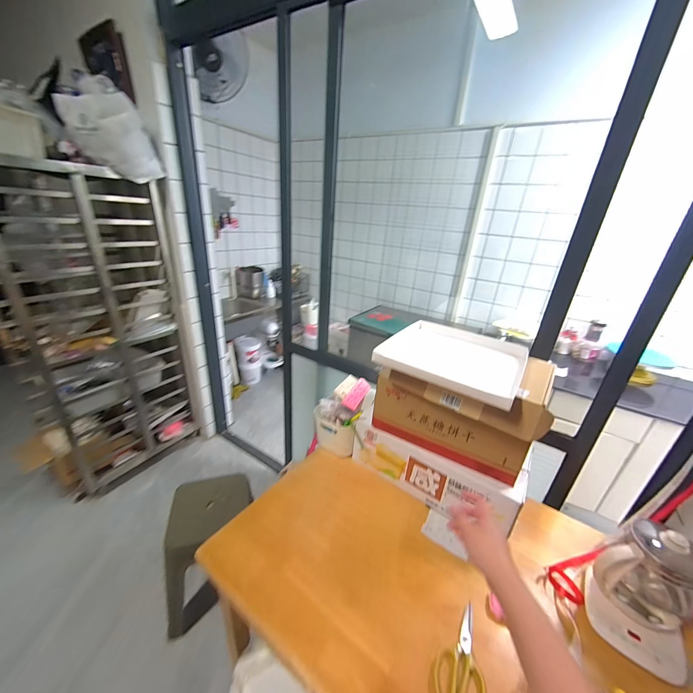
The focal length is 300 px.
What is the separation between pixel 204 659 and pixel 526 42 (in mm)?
3194

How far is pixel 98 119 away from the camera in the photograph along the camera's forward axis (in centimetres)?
117.7

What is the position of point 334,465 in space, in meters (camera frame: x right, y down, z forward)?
(-0.043, 0.409, 1.013)

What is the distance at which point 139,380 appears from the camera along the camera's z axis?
1.722 m

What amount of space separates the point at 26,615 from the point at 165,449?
2.768ft

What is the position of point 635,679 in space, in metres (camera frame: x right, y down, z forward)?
(0.580, 0.668, 0.592)

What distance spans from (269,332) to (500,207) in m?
2.089

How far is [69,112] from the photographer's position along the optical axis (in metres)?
1.142

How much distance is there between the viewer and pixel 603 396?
0.857 metres

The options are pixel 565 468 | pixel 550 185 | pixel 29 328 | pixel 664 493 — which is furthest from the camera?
pixel 550 185

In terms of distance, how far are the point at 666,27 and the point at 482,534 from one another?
1005 millimetres

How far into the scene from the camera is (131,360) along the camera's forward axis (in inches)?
64.21

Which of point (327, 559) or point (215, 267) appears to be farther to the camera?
point (215, 267)

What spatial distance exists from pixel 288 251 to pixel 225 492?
40.29 inches

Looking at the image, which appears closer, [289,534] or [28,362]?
[289,534]

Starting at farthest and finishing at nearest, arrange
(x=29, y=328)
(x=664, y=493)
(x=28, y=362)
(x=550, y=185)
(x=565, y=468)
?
(x=550, y=185), (x=28, y=362), (x=29, y=328), (x=565, y=468), (x=664, y=493)

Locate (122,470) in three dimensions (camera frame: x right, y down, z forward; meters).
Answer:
(-1.299, 0.718, 1.713)

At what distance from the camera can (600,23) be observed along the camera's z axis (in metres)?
1.424

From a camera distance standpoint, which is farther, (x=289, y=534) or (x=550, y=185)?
(x=550, y=185)

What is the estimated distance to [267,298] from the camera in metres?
2.784

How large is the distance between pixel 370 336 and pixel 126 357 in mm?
1489

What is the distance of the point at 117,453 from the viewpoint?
5.590ft

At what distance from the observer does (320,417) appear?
1.045m
